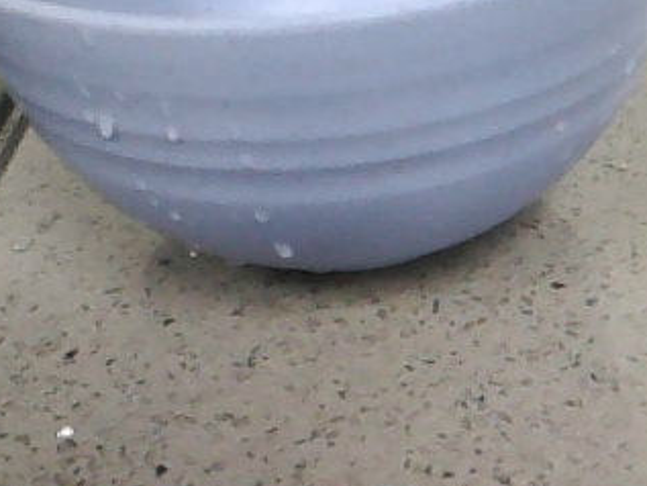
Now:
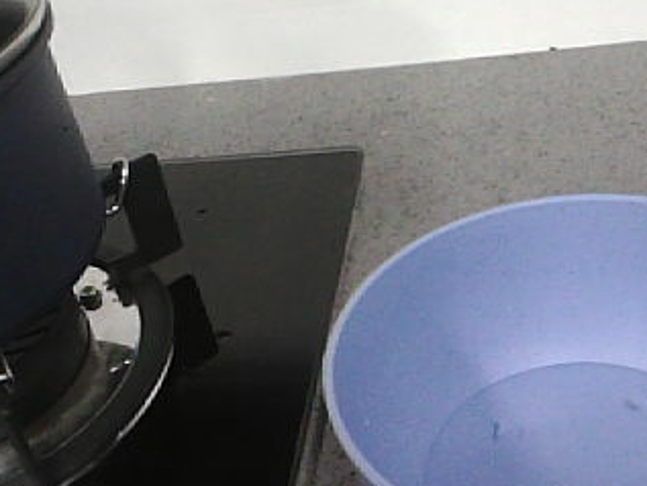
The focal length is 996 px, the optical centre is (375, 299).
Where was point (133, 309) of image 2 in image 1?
out of view
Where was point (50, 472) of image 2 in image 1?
out of view
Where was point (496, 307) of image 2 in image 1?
out of view
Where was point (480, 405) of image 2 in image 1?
hidden
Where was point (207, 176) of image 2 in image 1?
out of view
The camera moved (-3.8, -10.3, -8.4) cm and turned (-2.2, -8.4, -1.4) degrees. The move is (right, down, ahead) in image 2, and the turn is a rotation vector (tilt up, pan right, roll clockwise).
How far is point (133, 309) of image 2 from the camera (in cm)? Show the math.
Match in image 1: out of view, so can't triangulate
Estimated depth ≈ 42.8 cm
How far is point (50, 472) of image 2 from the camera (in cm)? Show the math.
Match in image 1: out of view, so can't triangulate
Estimated depth ≈ 35.7 cm
